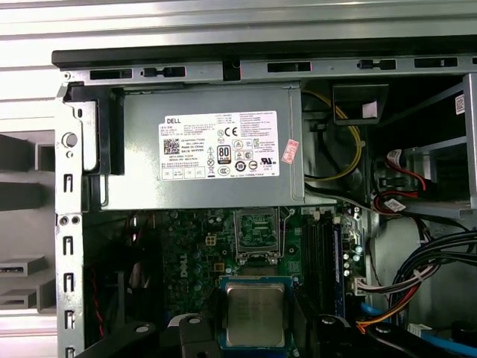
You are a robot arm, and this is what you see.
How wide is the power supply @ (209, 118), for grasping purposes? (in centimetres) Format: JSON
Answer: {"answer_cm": 7.9}
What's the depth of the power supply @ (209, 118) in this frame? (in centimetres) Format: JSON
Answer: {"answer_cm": 19.3}
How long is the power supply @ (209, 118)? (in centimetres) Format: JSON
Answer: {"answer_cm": 11.5}
